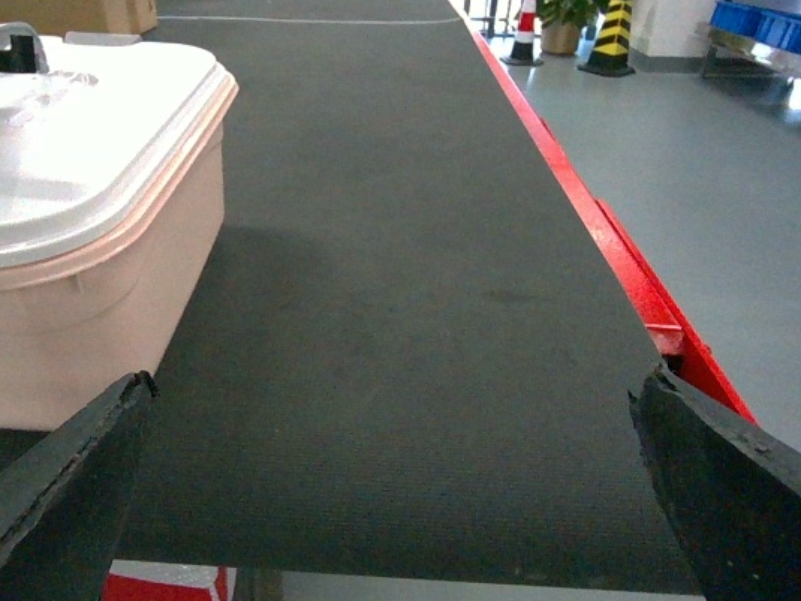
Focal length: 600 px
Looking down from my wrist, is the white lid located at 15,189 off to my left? Yes
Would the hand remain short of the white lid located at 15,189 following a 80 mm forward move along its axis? Yes
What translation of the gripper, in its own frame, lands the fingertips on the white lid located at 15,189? 167 mm left; 47 mm down; 185 mm forward
